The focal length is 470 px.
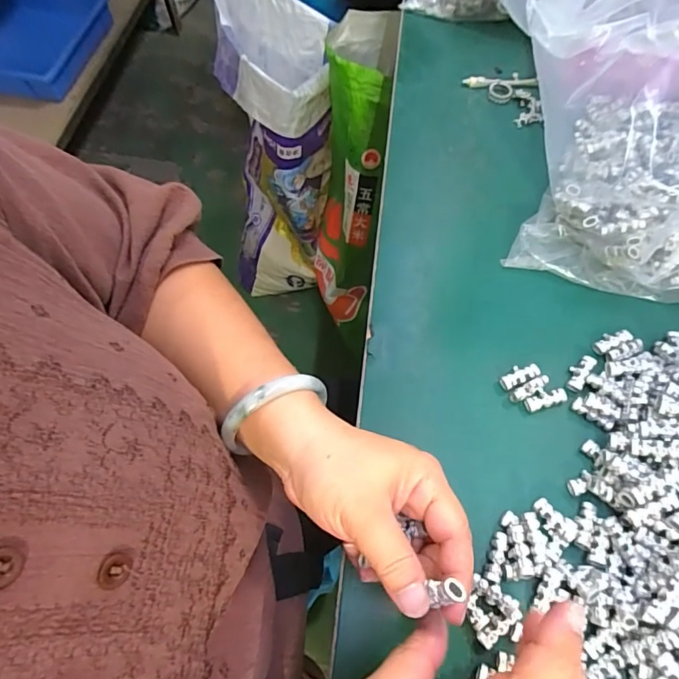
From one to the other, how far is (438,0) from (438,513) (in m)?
0.55

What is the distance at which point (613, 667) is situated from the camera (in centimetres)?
25.1

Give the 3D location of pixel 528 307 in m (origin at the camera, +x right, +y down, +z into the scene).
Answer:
(0.154, -0.025, 0.373)

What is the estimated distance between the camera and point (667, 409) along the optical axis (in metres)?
0.29

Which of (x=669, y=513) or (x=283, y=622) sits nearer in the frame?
(x=669, y=513)

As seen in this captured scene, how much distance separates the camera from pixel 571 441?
321mm

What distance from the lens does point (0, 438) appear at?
16.7 cm

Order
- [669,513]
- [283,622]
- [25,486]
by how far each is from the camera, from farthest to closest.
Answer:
[283,622] → [669,513] → [25,486]

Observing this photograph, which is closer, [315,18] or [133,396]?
[133,396]

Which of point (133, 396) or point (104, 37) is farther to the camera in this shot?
point (104, 37)

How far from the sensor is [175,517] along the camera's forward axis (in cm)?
20.2

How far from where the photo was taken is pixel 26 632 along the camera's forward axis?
154 mm

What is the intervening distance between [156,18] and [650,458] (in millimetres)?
1894

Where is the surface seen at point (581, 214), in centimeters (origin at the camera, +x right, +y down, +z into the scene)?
(18.6, -9.4, 35.5)

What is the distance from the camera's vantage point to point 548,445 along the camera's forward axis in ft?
1.05

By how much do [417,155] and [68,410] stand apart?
1.218 feet

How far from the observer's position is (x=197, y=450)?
0.748 feet

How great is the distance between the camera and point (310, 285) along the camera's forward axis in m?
1.17

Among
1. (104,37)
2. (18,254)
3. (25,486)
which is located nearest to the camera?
(25,486)

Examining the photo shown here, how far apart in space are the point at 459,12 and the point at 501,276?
33.6 cm

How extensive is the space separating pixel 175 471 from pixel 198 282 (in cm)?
14.1

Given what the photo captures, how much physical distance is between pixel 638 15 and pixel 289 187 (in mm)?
654

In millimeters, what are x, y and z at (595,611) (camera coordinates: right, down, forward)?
(151, 160, 257)
